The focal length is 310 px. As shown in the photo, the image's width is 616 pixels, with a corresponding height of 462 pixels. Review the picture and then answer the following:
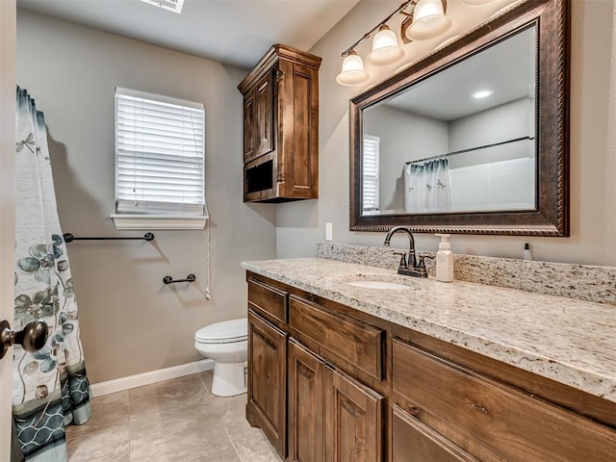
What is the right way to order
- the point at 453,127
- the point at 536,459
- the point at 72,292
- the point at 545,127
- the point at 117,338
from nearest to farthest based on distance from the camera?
1. the point at 536,459
2. the point at 545,127
3. the point at 453,127
4. the point at 72,292
5. the point at 117,338

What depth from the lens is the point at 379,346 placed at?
904 millimetres

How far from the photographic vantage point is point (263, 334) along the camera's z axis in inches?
63.7

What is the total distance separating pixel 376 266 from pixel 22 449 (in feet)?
6.41

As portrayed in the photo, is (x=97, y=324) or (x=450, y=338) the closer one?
(x=450, y=338)

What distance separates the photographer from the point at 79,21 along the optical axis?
6.75ft

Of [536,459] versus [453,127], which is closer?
[536,459]

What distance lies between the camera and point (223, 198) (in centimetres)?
260

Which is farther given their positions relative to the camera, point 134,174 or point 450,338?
point 134,174

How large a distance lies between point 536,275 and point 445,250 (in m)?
0.31

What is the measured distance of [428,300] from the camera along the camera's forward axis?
93 centimetres

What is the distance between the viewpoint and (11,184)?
0.67m

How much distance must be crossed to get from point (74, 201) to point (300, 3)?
1.95 metres

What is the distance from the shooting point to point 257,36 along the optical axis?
7.18ft

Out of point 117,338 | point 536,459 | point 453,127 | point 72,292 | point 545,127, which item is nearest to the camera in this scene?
point 536,459

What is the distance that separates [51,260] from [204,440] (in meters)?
1.32

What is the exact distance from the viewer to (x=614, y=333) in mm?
646

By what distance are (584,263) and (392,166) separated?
0.94 metres

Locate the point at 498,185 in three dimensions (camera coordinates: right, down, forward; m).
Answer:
(0.74, -0.18, 1.20)

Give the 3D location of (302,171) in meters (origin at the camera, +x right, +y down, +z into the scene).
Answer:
(-0.04, -0.42, 2.17)

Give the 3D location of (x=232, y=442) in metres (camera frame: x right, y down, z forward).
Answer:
(-0.42, 1.16, 1.70)

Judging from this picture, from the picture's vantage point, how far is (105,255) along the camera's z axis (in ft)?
7.18

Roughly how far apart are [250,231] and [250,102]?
3.50 ft
